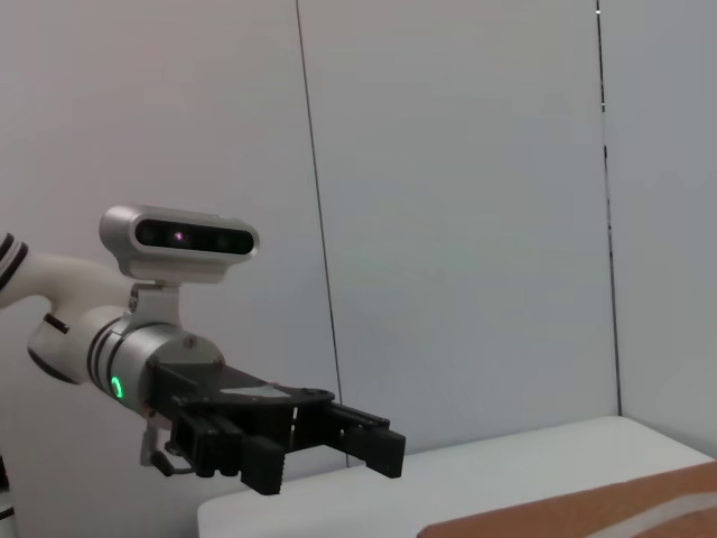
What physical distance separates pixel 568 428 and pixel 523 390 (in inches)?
3.22

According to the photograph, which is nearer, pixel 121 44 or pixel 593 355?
pixel 121 44

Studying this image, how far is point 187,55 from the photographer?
837 mm

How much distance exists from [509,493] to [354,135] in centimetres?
49.5

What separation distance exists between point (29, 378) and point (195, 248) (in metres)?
0.465

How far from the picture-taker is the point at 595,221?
98.3 centimetres

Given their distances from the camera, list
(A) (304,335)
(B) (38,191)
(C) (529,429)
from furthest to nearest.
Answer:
(C) (529,429) > (A) (304,335) > (B) (38,191)

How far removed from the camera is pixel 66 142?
81.8 centimetres

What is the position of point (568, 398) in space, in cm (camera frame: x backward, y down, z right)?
(-104.1, 19.5, 30.9)

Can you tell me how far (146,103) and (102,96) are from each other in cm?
5.0

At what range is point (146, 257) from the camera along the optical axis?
0.477 meters

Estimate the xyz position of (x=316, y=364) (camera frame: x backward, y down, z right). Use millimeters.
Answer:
(-921, 128, -67)

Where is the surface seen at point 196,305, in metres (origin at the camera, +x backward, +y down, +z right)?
(-0.872, 0.045, -0.217)

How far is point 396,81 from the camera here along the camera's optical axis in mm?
899

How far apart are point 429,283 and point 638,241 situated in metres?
0.292

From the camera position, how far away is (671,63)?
2.725ft

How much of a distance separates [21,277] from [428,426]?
616mm

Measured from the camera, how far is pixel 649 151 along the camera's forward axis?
35.11 inches

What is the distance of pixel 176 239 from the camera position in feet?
1.608

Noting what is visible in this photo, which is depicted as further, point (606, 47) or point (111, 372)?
point (606, 47)

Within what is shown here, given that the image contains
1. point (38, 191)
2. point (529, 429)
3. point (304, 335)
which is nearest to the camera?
point (38, 191)

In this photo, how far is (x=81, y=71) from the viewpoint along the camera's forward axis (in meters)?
0.812

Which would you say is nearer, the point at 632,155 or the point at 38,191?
the point at 38,191
